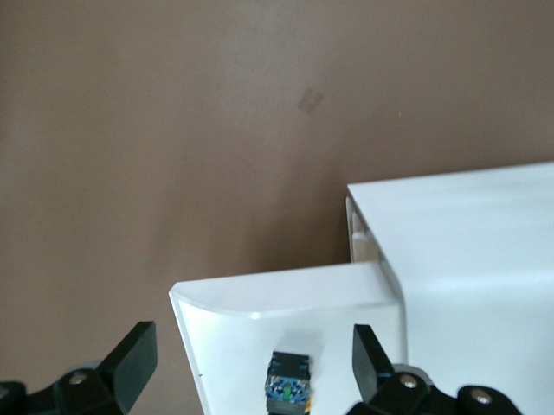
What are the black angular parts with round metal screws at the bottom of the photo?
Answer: They are the fingers of the gripper.
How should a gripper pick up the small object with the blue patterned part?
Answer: Grip it gently by its opposite sides and avoid squeezing hard on the patterned part.
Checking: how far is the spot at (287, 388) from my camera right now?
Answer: 27.4 cm or so.
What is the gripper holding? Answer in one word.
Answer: Nothing
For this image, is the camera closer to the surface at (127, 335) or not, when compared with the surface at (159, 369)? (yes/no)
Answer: yes
